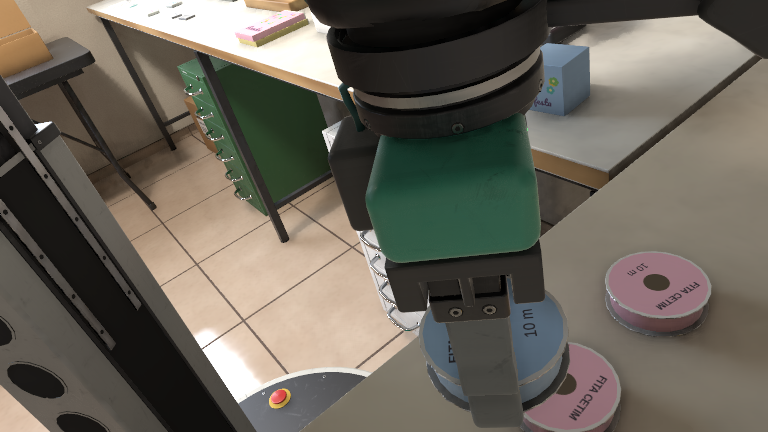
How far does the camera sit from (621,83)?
69.0 cm

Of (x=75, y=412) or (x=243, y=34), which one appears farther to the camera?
(x=243, y=34)

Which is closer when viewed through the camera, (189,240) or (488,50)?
(488,50)

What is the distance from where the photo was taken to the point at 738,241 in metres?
0.43

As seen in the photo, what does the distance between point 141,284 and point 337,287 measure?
1070mm

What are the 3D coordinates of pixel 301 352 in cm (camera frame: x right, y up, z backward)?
(-24.2, -40.1, -157.0)

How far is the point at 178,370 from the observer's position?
30.25 inches

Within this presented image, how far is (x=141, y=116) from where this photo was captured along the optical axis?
9.735ft

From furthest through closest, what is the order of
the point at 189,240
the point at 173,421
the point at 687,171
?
1. the point at 189,240
2. the point at 173,421
3. the point at 687,171

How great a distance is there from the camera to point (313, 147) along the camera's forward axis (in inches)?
88.44

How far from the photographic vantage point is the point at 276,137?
2.13 m

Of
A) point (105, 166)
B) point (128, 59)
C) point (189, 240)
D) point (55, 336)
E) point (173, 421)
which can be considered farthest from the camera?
point (105, 166)

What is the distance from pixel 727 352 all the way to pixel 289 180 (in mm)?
1990

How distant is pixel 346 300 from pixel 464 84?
5.204 feet

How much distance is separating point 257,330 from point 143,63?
190.4 cm

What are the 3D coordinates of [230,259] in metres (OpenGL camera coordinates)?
(-0.586, -0.166, -2.040)

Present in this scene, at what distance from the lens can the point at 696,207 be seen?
0.47m

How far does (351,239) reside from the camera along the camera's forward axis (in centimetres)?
195.5

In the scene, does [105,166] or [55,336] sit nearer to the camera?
[55,336]

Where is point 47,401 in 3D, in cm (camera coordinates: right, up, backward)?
(-40.4, -22.3, -64.1)

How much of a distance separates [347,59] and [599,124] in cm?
54.1

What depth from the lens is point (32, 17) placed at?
2526 millimetres

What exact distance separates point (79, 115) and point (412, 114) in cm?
289.1
